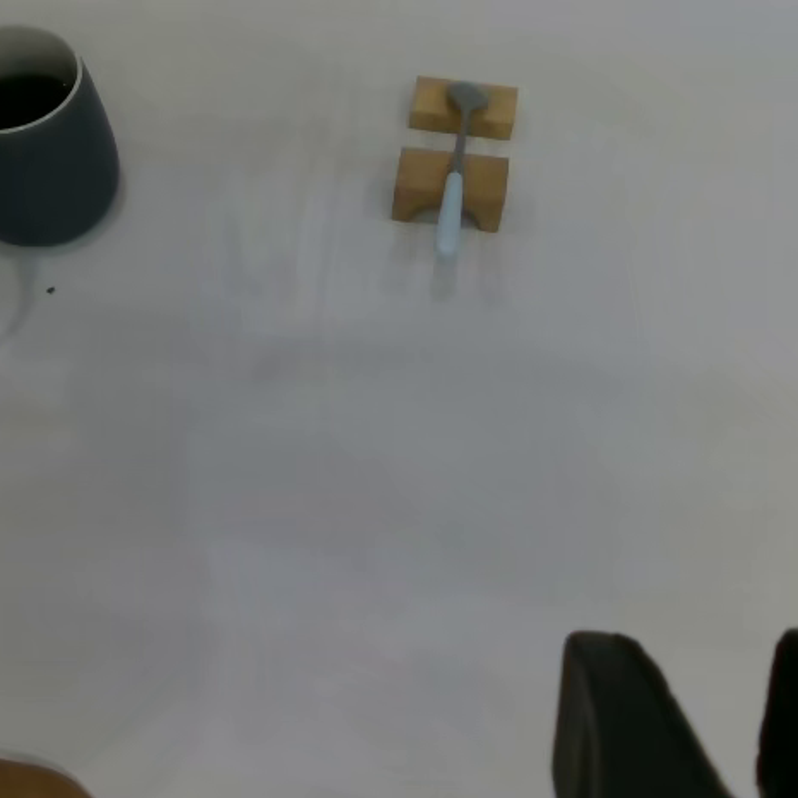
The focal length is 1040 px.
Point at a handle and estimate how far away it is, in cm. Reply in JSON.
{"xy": [454, 187], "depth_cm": 55.4}
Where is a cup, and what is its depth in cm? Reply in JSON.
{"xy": [35, 184], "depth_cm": 53.3}
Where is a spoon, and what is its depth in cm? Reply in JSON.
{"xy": [470, 98], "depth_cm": 61.9}
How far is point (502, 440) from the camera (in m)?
0.518
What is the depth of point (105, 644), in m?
0.467
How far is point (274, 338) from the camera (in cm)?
54.8
